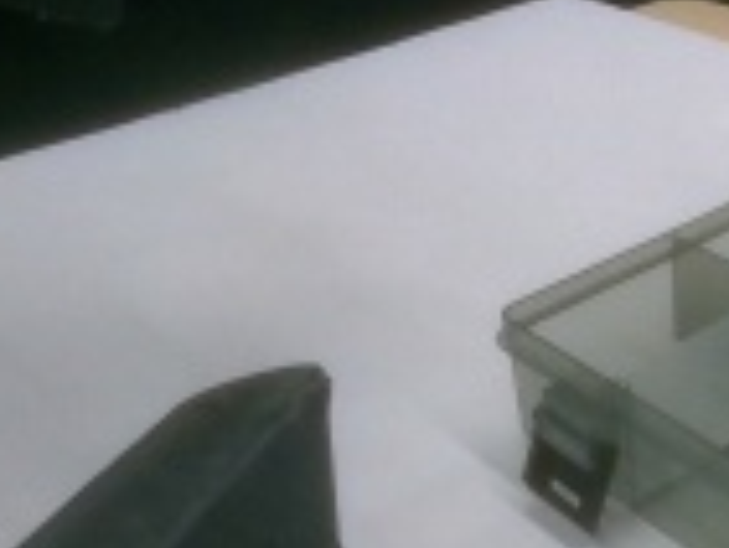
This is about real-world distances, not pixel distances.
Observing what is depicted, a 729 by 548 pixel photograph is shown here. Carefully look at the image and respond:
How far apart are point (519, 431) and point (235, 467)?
0.826 ft

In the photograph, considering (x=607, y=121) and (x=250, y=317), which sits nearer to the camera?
(x=250, y=317)

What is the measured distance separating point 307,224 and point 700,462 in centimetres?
24.5

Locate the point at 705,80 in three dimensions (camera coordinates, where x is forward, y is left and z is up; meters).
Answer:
(0.533, -0.165, 0.096)

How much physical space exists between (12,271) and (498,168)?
0.19m

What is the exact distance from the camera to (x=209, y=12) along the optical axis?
0.62 m

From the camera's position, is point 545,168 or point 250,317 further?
point 545,168

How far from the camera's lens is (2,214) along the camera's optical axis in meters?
0.50

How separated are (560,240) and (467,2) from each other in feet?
1.09

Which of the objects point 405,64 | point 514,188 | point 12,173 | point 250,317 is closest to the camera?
point 250,317

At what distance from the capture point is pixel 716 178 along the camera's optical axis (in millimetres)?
443

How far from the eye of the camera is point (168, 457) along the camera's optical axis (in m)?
0.08

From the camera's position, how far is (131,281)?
439 mm

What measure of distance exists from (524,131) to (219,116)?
5.92 inches

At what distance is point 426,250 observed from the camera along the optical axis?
1.400 feet

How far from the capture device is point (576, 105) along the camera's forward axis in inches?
20.82

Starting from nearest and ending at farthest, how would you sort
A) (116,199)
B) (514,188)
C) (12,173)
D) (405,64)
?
(514,188)
(116,199)
(12,173)
(405,64)

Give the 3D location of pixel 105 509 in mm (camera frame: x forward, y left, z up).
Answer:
(73, 15, -14)

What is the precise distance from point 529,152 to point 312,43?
205mm

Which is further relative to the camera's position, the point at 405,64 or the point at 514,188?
the point at 405,64

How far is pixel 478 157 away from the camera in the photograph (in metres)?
0.49

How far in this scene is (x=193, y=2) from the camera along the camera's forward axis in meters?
0.61

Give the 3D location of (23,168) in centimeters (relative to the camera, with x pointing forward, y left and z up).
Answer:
(54.4, 14.2, 4.5)
